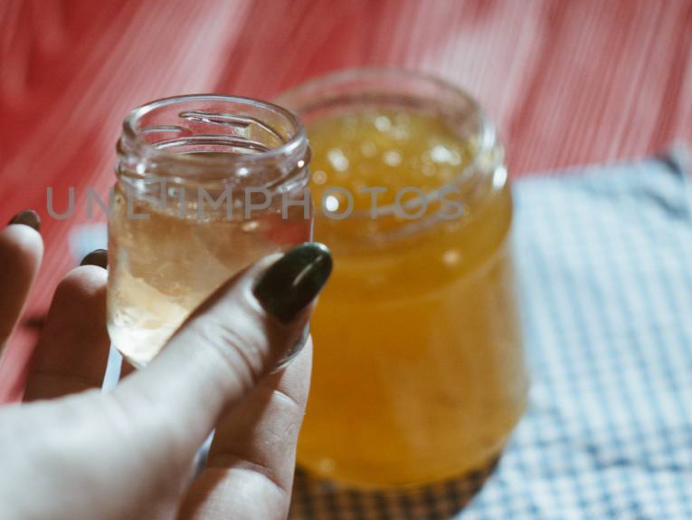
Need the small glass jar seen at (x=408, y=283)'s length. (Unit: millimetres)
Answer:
Tip to tip, the small glass jar seen at (x=408, y=283) measures about 107 mm.
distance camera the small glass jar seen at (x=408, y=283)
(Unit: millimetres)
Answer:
From where the picture was taken, the small glass jar seen at (x=408, y=283) is about 517 mm away.
